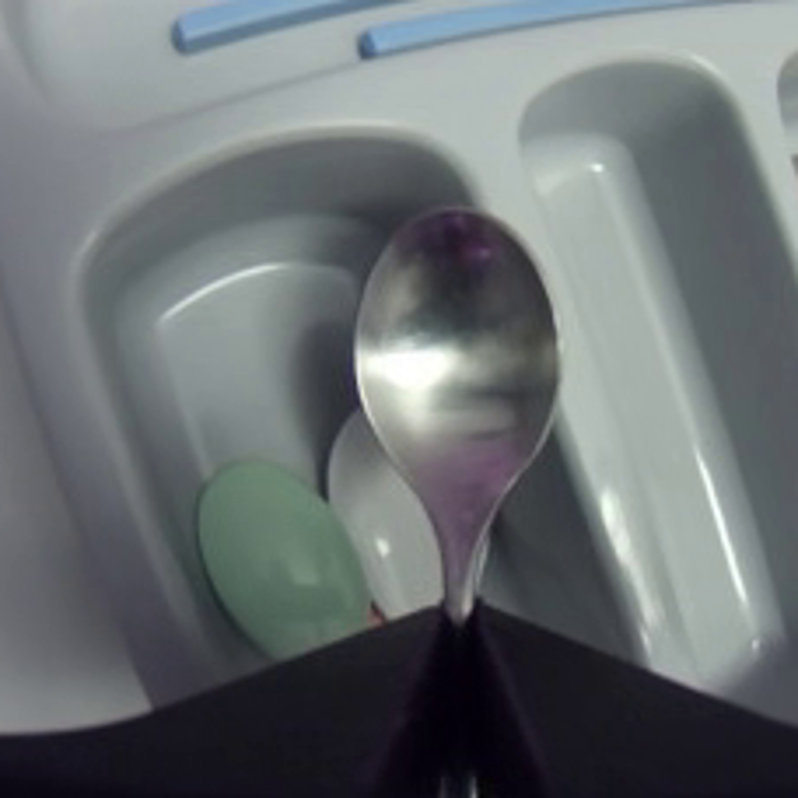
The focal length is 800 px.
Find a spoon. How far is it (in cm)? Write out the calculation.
Pixel: (456, 365)
Opposite edges: (378, 444), (557, 373)
Apparent size = √((557 − 378)² + (444 − 373)²) = 193 px
Actual size ≈ 2.6 cm
Depth = focal length × actual size / apparent size = 800 × 2.6 / 193 = 10.8 cm
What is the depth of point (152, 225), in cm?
10.6
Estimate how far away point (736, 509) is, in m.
0.151
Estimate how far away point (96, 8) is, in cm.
12.7
